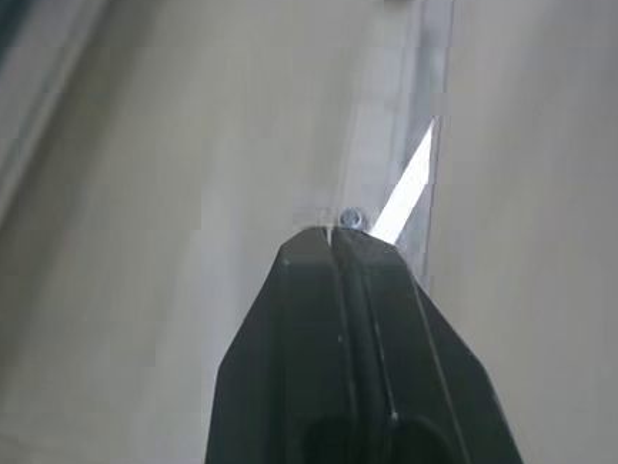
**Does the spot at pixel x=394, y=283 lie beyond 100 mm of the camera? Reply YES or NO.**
NO.

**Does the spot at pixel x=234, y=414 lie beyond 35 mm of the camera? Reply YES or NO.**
YES.

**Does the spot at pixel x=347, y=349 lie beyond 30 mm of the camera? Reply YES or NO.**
YES.

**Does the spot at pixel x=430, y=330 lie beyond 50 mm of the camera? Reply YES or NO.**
YES.

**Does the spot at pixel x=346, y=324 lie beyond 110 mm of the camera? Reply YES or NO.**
NO.

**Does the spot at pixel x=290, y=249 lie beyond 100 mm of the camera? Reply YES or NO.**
NO.

